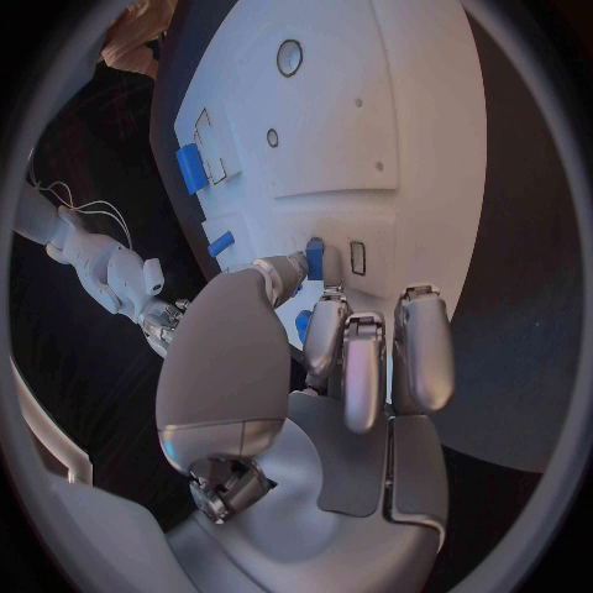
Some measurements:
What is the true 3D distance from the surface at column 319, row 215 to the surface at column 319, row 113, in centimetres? 6
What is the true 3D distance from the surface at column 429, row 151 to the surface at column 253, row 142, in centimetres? 14
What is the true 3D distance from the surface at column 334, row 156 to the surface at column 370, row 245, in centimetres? 6
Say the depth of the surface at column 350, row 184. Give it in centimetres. 10
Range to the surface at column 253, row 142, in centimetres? 13
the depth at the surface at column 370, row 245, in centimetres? 12
